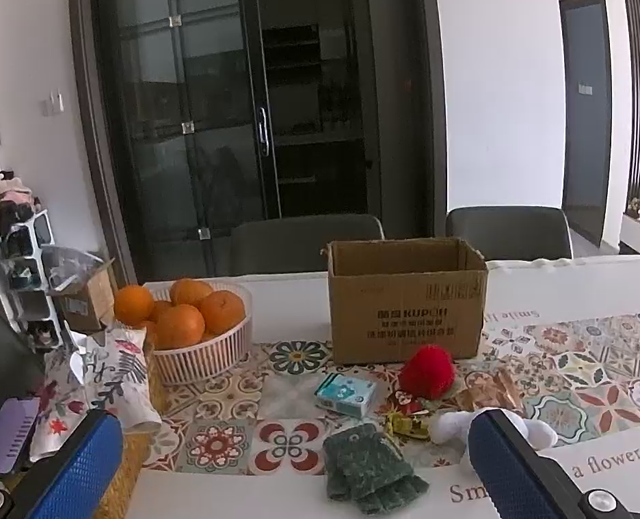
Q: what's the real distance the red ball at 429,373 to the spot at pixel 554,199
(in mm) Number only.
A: 1601
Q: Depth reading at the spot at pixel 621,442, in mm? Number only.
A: 407
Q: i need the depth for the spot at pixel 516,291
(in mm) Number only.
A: 823
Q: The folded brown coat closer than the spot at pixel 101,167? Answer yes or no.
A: no folded brown coat visible
